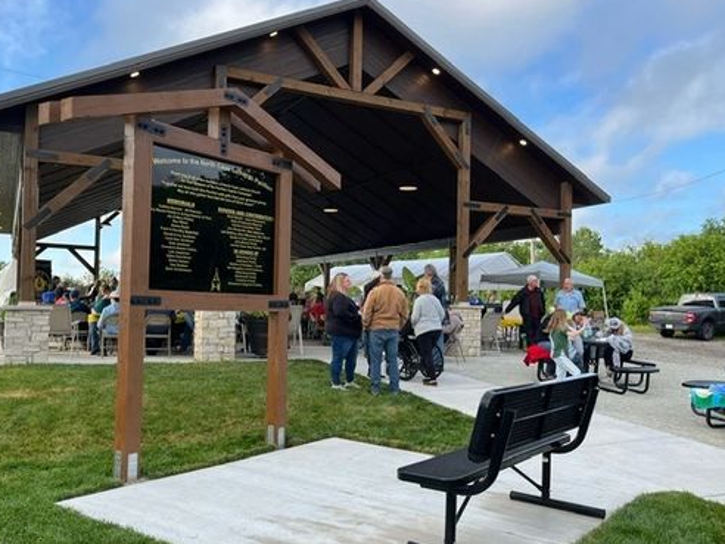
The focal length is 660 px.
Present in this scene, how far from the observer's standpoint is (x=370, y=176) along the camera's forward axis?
56.4ft

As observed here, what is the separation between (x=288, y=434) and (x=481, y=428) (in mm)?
3205

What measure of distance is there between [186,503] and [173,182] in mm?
2135

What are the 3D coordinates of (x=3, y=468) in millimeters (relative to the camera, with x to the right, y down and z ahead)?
(-2536, 1385, 4609)

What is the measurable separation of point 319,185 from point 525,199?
9412 millimetres

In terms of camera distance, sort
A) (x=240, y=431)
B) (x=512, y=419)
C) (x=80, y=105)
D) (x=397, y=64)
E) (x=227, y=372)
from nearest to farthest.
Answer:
(x=512, y=419) → (x=80, y=105) → (x=240, y=431) → (x=227, y=372) → (x=397, y=64)

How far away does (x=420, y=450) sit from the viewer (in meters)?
5.55

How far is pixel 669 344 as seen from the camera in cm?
2006

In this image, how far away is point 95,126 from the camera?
33.1ft

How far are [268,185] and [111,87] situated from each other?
5806 mm

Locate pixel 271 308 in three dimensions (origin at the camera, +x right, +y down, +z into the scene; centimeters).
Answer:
(-74, 30, 538)

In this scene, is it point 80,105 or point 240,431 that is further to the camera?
point 240,431

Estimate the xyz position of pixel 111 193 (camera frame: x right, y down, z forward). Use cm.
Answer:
(-641, -199, 1685)

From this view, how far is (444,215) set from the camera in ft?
61.0

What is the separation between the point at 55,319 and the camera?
11.5m

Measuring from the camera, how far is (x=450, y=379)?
32.2 feet

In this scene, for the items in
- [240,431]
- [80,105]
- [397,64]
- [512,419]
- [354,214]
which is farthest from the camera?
[354,214]

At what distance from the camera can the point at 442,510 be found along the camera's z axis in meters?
3.95

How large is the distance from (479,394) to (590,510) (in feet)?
14.9

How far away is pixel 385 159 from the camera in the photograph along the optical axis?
626 inches

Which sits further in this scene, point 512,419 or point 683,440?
point 683,440

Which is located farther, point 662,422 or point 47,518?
point 662,422

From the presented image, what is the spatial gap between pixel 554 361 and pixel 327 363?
149 inches
